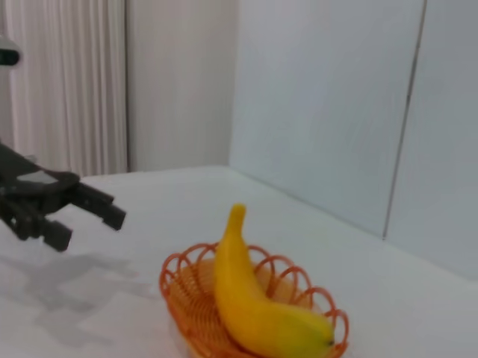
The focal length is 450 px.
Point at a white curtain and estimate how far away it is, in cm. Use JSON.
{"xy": [67, 82], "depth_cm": 167.2}
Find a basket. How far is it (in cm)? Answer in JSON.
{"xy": [182, 287], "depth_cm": 41.1}
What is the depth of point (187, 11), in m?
1.34
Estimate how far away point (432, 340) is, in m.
0.41
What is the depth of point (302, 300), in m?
0.43
